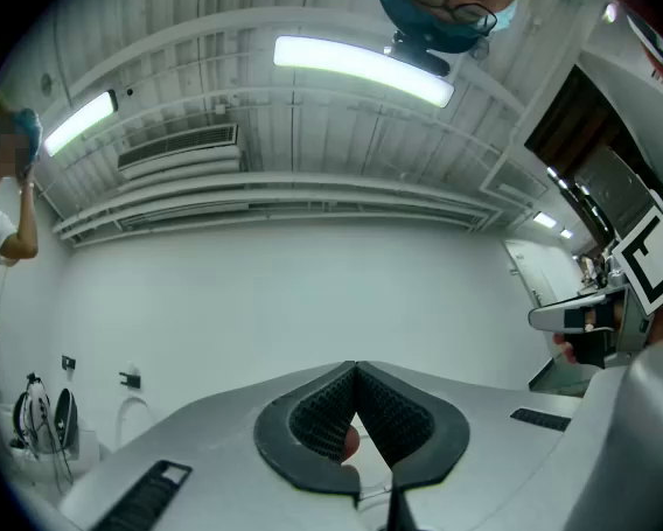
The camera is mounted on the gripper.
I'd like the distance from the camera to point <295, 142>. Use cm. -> Estimated at 142.2 cm.
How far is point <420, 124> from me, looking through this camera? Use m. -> About 1.288 m.
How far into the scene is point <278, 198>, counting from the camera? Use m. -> 1.595 m from the camera.
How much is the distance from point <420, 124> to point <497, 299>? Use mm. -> About 2102 mm, straight-line.
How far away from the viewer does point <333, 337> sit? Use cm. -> It's about 120.7 cm away.
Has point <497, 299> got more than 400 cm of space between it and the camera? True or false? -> False
